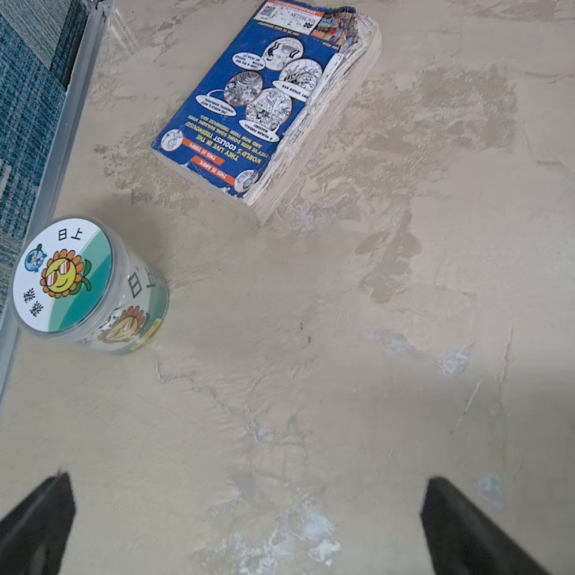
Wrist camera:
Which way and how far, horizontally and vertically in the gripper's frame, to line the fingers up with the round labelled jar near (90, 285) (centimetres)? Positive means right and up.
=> [-10.0, -5.2]
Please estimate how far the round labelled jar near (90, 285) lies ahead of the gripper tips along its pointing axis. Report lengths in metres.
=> 0.154
